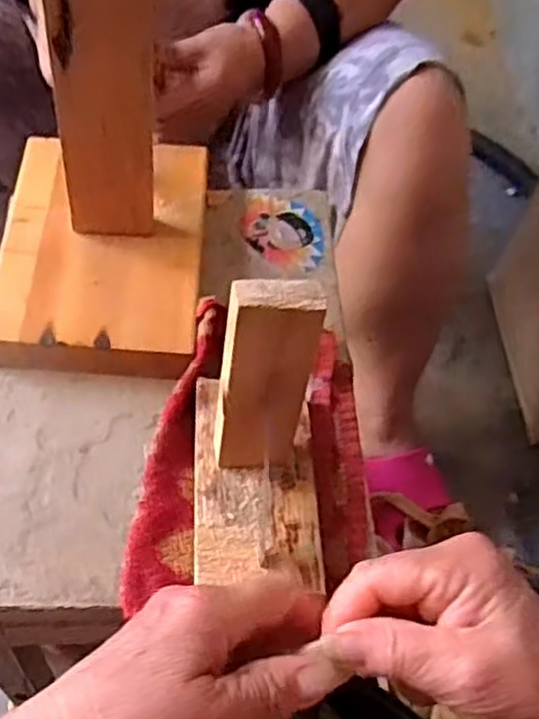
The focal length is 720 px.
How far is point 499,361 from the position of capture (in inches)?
46.60

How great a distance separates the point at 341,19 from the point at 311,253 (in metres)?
0.266

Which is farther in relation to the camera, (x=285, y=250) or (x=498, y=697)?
(x=285, y=250)

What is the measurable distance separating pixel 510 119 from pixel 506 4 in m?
0.207

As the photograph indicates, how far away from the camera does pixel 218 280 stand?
557mm

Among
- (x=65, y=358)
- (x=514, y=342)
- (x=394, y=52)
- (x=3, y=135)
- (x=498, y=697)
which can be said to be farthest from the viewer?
(x=514, y=342)

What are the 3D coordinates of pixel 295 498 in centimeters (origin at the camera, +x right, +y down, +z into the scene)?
(1.5, 8.2, 41.3)

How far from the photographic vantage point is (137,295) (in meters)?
0.493

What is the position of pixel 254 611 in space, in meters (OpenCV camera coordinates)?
(-0.006, 0.098, 0.265)

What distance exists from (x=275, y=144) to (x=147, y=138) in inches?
12.79

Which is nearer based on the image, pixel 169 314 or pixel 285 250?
pixel 169 314

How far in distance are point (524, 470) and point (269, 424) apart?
72.8cm

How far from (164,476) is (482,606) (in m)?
0.221

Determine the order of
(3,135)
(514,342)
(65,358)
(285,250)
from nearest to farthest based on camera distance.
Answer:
(65,358)
(285,250)
(3,135)
(514,342)

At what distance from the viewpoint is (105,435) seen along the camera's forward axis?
45.2 cm

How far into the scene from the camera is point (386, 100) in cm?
67.5

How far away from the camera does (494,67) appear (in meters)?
1.632

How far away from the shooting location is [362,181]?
724 mm

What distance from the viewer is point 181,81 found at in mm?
701

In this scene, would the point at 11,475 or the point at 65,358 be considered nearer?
the point at 11,475

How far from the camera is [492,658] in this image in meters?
0.244

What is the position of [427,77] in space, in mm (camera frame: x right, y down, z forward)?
(123, -218, 670)

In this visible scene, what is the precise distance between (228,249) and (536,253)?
60.4 centimetres
